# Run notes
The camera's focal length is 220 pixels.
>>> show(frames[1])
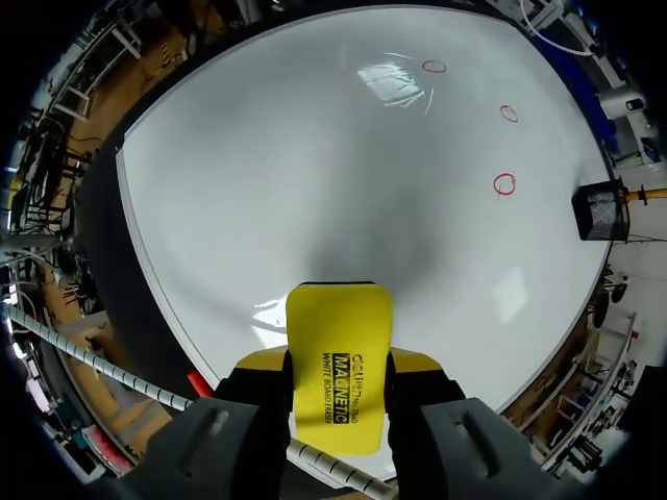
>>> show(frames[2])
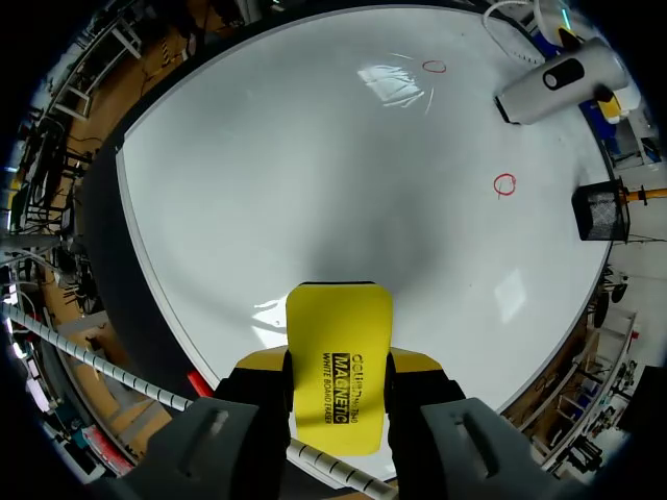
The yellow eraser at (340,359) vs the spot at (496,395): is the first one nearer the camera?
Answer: Yes
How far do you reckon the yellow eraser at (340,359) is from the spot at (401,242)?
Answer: 10.7 cm
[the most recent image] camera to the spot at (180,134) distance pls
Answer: 15.6 cm
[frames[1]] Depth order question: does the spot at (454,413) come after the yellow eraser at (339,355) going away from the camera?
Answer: No
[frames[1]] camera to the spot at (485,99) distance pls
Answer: 16.6 cm
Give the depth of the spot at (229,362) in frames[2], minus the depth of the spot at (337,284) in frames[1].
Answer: 6.5 cm
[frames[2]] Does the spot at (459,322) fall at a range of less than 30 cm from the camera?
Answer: Yes
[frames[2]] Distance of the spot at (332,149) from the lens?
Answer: 16.3 cm
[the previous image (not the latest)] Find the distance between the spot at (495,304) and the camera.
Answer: 17.2 cm
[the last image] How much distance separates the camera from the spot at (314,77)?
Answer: 15.9 cm
